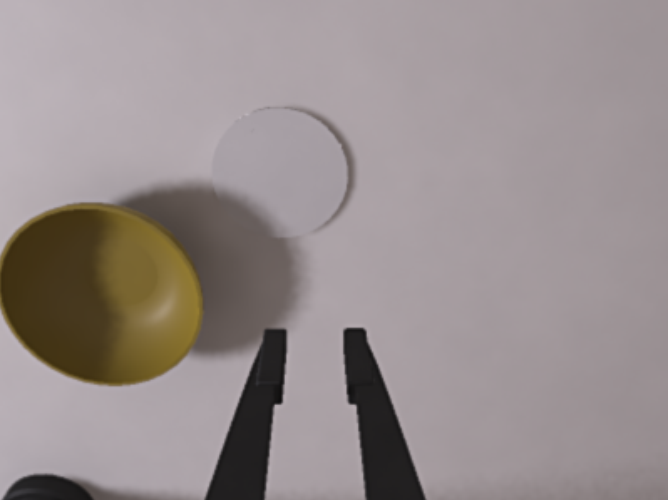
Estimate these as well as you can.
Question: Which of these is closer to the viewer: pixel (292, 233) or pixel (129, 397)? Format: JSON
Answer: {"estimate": "pixel (292, 233)"}

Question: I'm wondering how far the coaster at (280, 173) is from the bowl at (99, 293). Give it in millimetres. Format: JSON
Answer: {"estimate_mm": 182}

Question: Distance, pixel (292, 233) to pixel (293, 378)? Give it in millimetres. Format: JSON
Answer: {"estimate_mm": 139}

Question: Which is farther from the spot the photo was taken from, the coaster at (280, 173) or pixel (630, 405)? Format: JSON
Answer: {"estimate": "pixel (630, 405)"}

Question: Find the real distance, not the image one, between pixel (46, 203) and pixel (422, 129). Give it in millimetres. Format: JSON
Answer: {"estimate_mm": 292}

